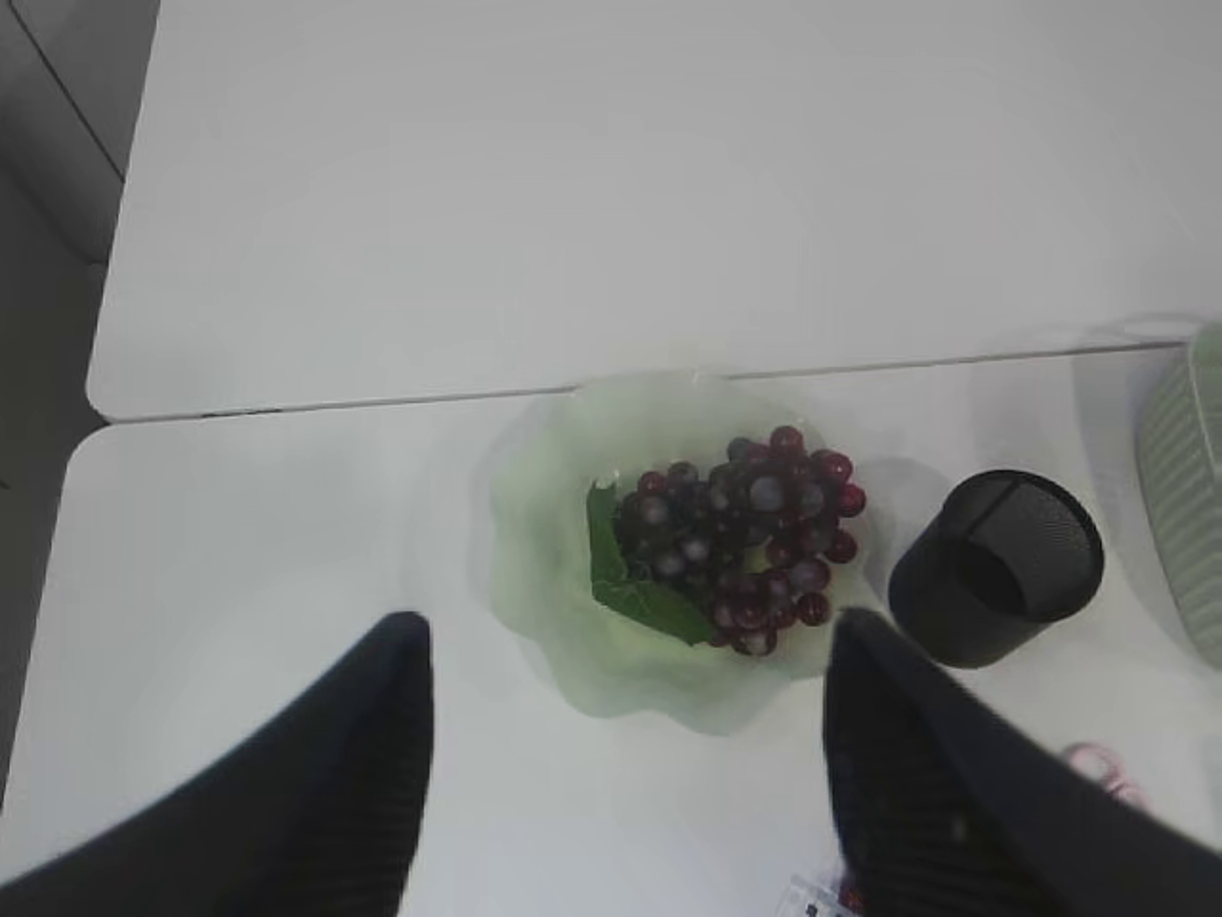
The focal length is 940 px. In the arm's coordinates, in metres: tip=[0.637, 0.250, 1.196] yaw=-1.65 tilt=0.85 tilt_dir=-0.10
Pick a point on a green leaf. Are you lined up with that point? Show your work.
Green leaf: at (655, 606)
Spot straight below the gripper: (596, 866)
Error right in the picture ≈ 0.030 m
Error up in the picture ≈ 0.130 m
Picture right, in the arm's axes = (cos(yaw), sin(yaw)) = (cos(-1.65), sin(-1.65)) = (-0.079, -0.997)
Picture up, in the arm's axes = (-sin(yaw), cos(yaw)) = (0.997, -0.079)
Move = error right × picture right + error up × picture up = 0.030 × (-0.079, -0.997) + 0.130 × (0.997, -0.079) = (0.127, -0.040) m
Goal = tip + move = (0.637, 0.250) + (0.127, -0.040) = (0.764, 0.210) m
Distance to move = √(0.127² + (-0.040)²) = 0.133 m
Lined up (within 0.02 m)? 0.133 ≥ 0.02, so no
